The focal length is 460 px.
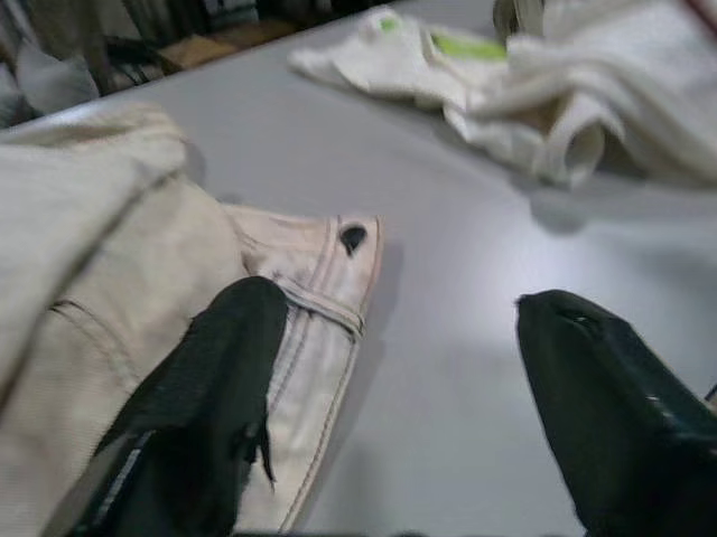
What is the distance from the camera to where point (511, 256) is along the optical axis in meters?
0.282

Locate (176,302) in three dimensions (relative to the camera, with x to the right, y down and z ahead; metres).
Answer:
(-0.076, 0.014, 0.186)

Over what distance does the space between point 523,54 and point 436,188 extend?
127 mm

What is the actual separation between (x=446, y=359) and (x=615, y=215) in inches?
6.67

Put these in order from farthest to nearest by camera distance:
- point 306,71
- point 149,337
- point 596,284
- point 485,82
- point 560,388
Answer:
1. point 306,71
2. point 485,82
3. point 596,284
4. point 149,337
5. point 560,388

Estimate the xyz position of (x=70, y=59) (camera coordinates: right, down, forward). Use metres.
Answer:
(-0.697, -0.503, 1.074)

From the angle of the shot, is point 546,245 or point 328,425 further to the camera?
point 546,245

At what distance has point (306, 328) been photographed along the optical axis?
0.227 meters

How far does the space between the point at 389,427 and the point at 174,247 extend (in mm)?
128

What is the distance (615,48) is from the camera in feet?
1.014

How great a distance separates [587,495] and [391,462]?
0.127 m

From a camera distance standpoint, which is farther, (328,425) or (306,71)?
(306,71)

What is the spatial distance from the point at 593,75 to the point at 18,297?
0.335m

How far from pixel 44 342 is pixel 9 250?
3.4 cm

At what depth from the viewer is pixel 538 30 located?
1.463 ft

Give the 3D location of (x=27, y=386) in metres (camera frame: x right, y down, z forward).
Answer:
(-0.097, 0.034, 0.131)

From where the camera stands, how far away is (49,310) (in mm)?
140

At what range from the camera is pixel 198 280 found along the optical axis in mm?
204

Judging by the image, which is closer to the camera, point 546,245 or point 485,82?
point 546,245

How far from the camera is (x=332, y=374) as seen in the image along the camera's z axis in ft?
0.724

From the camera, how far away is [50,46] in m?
1.129

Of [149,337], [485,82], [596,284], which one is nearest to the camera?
[149,337]

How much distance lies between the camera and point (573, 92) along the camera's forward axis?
1.000ft
